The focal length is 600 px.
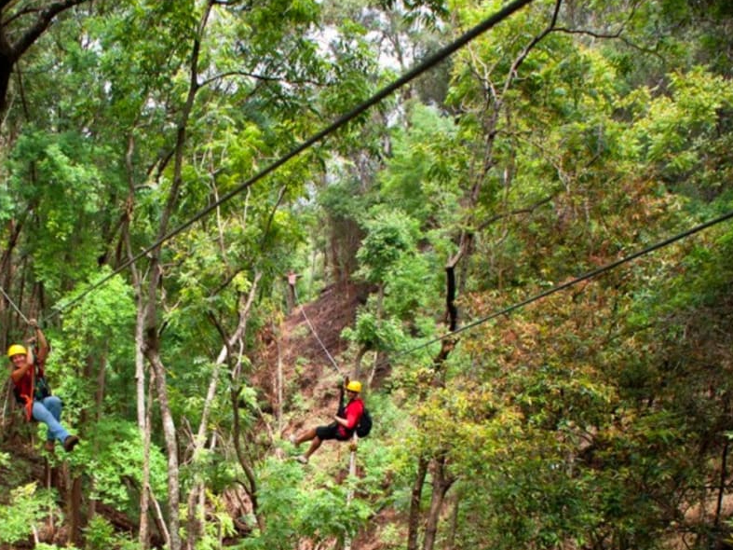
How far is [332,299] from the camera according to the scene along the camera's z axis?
23797 mm

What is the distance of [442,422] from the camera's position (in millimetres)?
5998

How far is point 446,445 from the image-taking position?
6194mm

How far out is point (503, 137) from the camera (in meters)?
8.04

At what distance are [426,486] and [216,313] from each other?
16.9 ft

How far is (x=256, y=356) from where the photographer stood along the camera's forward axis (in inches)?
672

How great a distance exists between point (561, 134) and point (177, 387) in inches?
345

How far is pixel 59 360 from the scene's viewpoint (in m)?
10.8

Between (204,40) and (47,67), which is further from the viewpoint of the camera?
(47,67)

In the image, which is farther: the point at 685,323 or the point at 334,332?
the point at 334,332

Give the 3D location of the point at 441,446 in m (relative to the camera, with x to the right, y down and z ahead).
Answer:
(0.76, 1.74, 6.13)

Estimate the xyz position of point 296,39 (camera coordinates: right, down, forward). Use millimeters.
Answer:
(-694, -2350, 6073)

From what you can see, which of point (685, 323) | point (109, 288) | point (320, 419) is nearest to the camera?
point (685, 323)

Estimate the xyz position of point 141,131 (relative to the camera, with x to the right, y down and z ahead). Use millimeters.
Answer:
(-2999, -1907, 8179)

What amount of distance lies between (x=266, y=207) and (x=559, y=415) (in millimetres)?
4459

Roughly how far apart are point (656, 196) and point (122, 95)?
6420 mm

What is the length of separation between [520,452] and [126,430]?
848cm

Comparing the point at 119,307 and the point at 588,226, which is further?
the point at 119,307

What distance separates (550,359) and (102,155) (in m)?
8.57

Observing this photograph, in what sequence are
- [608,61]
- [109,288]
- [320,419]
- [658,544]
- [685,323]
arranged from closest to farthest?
[685,323], [658,544], [608,61], [109,288], [320,419]

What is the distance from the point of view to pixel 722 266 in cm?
525

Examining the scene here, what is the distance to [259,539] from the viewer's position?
749 cm

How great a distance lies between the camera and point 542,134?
8.03 metres
